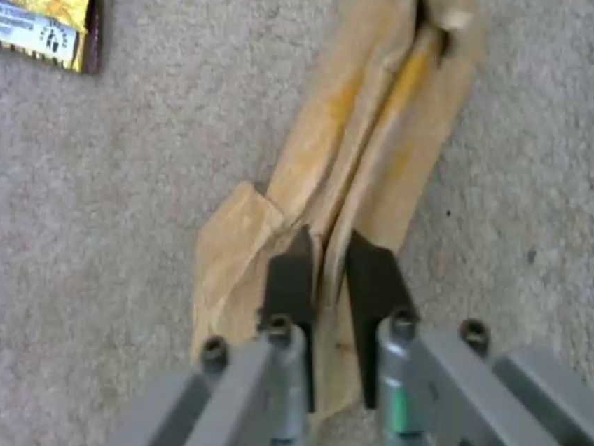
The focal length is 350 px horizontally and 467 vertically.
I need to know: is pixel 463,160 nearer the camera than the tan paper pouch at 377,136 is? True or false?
False.
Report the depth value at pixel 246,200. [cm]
14.2 centimetres or so.
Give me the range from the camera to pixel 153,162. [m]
Pixel 153,162 sits about 0.163 metres away.
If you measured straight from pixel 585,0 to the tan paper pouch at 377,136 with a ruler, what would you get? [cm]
I get 10.8 centimetres.
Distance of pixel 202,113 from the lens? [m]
0.161 metres.
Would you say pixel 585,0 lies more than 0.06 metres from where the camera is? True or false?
True.
